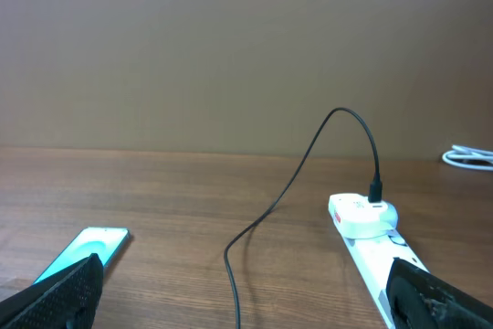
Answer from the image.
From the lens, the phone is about 0.384 meters away.
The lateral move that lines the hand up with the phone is 0.190 meters left.
